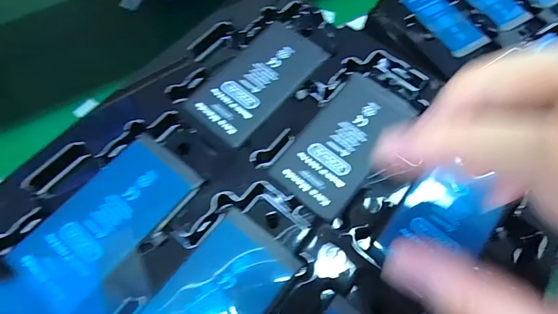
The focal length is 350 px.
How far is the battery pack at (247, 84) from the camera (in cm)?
20.4
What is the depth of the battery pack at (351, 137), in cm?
19.0
